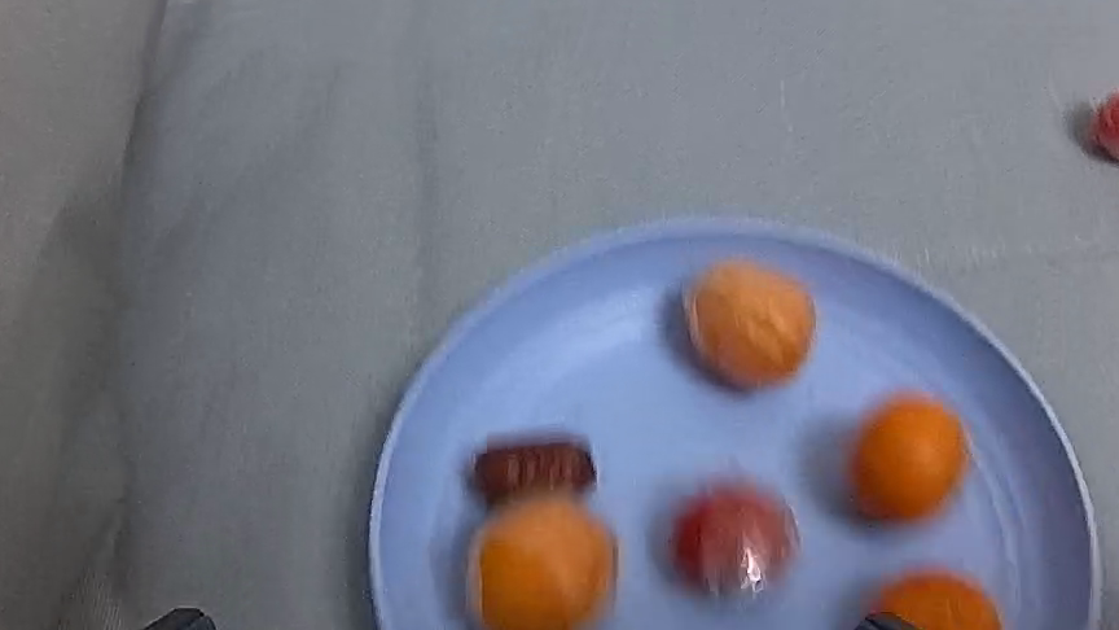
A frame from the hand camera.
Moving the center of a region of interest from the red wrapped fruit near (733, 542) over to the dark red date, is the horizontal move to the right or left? left
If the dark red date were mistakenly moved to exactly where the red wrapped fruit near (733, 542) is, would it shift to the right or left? right
